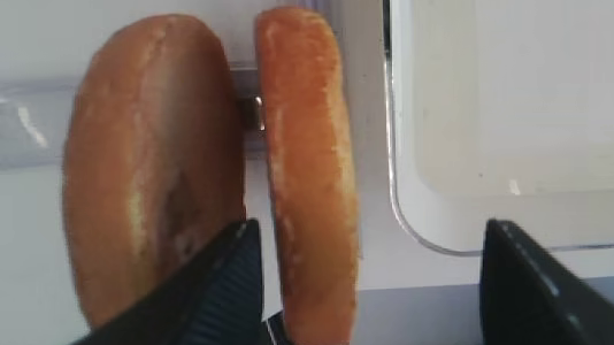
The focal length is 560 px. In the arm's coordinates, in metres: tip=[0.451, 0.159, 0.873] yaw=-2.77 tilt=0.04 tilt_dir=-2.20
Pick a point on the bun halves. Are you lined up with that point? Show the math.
Bun halves: at (306, 173)
Going straight down, the gripper lands at: (373, 238)
Gap right in the image ≈ -0.014 m
Gap up in the image ≈ 0.016 m
Image right, in the arm's axes = (cos(yaw), sin(yaw)) = (cos(-2.77), sin(-2.77)) = (-0.932, -0.363)
Image up, in the arm's axes = (-sin(yaw), cos(yaw)) = (0.363, -0.932)
Move = gap right × image right + gap up × image up = -0.014 × (-0.932, -0.363) + 0.016 × (0.363, -0.932) = (0.019, -0.010) m
New position = tip + move = (0.451, 0.159) + (0.019, -0.010) = (0.470, 0.149) m
Length of the move = √(0.019² + (-0.010)²) = 0.021 m
Lined up (within 0.02 m)? 0.021 ≥ 0.02, so no
